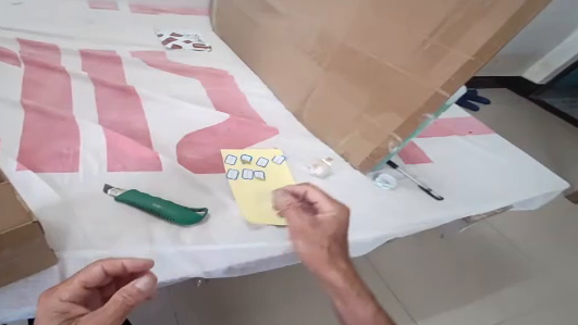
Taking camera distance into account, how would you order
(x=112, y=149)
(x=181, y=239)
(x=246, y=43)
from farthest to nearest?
1. (x=246, y=43)
2. (x=112, y=149)
3. (x=181, y=239)

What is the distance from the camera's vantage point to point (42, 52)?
2.250ft

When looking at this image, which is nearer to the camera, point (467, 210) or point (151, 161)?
point (151, 161)

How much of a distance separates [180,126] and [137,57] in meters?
0.327

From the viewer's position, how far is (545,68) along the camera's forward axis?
2497mm

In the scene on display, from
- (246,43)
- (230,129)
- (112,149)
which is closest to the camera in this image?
(112,149)

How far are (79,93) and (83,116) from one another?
0.100 meters

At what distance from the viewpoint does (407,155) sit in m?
0.781

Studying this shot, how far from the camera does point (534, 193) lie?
83.0 centimetres

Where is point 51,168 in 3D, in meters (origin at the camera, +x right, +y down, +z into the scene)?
(-0.362, 0.011, 0.473)

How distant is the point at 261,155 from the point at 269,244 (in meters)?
0.223

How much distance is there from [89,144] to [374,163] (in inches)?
19.89

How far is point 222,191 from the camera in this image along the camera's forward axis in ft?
1.759

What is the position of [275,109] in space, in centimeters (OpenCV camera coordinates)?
(-3.2, -15.7, 76.3)

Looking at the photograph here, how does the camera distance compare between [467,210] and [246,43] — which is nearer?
[467,210]

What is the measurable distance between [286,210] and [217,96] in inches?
18.47

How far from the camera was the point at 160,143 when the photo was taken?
0.584 meters

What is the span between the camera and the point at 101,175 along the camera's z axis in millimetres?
493

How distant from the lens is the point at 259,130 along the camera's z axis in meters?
0.690

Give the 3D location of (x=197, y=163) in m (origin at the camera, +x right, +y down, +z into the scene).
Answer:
(-0.159, 0.002, 0.574)

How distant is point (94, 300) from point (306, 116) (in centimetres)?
56.9

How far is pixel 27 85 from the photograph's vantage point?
1.974 feet
